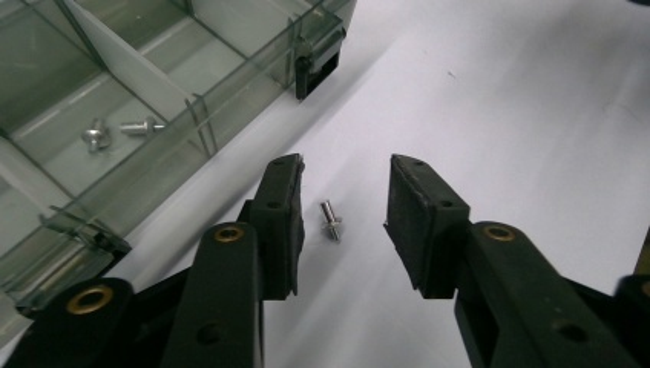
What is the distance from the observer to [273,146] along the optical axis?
147 millimetres

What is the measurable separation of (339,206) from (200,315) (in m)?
0.09

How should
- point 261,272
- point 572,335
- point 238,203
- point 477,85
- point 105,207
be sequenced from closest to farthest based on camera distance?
point 572,335, point 261,272, point 105,207, point 238,203, point 477,85

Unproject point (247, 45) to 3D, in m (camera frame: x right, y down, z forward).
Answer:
(-0.035, -0.063, 0.151)

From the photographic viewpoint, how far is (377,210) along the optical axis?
0.14 meters

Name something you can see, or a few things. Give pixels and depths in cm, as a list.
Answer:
- black latch (315,65): 13.4 cm

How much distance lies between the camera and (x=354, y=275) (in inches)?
5.19

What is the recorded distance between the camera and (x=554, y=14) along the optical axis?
20.7 centimetres

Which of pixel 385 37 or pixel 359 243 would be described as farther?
pixel 385 37

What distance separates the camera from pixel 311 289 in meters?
0.13

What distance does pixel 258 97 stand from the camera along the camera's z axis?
0.14 metres

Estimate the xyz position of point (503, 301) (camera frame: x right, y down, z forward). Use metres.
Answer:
(0.031, 0.021, 0.058)

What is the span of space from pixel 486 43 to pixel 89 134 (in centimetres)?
20.4

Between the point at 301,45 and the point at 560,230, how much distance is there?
0.466ft

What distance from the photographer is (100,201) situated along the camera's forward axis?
9.4cm

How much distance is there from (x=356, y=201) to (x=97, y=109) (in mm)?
116

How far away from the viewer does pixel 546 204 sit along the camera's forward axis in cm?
15.7

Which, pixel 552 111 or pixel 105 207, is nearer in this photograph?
pixel 105 207
